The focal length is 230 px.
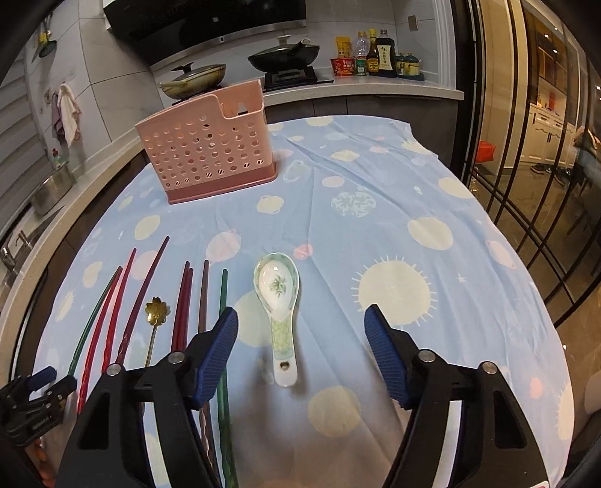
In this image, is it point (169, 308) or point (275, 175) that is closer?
point (169, 308)

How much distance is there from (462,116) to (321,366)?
1110 millimetres

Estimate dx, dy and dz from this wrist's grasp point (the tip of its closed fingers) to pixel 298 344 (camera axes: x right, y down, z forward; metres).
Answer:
(-0.003, 0.029, 0.029)

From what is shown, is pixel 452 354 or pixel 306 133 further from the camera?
pixel 306 133

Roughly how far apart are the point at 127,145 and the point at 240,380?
1.040 metres

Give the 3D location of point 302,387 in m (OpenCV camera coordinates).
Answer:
(0.000, 0.089, 0.135)

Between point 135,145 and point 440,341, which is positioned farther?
point 135,145

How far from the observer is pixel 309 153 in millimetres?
367

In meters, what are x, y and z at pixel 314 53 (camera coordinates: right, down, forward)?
(0.051, -0.845, 0.720)

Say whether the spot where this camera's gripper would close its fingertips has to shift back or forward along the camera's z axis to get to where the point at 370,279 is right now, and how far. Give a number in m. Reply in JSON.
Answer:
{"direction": "forward", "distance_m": 0.058}

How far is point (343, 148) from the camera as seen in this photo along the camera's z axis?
1.205 feet

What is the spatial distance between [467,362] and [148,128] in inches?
16.79

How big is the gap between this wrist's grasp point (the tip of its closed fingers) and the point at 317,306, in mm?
50

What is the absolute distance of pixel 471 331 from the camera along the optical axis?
0.138 m

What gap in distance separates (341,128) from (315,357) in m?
0.453

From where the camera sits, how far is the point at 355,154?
0.347 metres

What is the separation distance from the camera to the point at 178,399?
0.053m

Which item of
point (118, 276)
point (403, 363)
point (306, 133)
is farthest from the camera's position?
point (306, 133)

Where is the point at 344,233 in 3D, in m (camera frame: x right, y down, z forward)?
(0.042, -0.019, 0.227)

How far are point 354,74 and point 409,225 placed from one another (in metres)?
1.126

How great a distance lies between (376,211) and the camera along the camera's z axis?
9.58 inches

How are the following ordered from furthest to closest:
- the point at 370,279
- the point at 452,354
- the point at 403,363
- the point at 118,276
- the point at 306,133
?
the point at 306,133
the point at 118,276
the point at 370,279
the point at 452,354
the point at 403,363

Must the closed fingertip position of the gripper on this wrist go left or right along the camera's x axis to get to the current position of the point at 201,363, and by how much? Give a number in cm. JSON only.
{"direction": "left", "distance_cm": 3.7}

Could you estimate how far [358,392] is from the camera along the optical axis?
5.03 inches

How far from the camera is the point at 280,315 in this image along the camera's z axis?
0.572 ft

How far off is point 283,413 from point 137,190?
51.3 centimetres

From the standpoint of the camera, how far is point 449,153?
0.846 meters
